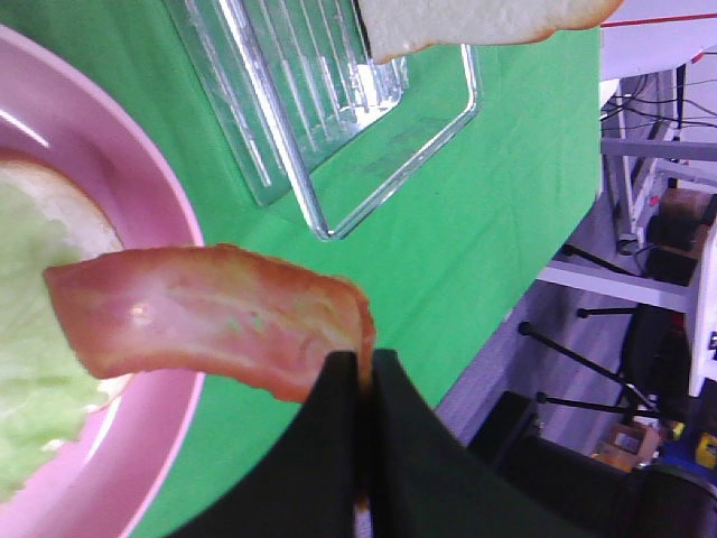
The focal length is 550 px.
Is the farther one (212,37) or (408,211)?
(408,211)

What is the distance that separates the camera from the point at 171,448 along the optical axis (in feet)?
0.694

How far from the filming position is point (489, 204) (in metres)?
0.431

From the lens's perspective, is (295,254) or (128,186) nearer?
(128,186)

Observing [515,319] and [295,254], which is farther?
[515,319]

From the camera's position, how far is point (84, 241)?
0.569 ft

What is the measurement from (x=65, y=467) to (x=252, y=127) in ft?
0.499

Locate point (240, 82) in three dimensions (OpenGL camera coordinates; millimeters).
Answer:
(-49, 69, -235)

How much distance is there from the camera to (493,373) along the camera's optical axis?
2298 millimetres

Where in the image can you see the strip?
(214,319)

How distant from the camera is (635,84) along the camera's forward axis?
100.24 inches

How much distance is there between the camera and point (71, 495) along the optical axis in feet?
0.670

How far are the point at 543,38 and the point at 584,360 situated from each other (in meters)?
2.455

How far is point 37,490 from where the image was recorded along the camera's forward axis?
20.0 cm

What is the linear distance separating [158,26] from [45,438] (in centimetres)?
14.8

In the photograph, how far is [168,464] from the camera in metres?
0.210

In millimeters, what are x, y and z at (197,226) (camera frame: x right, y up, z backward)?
(-57, 6, -199)
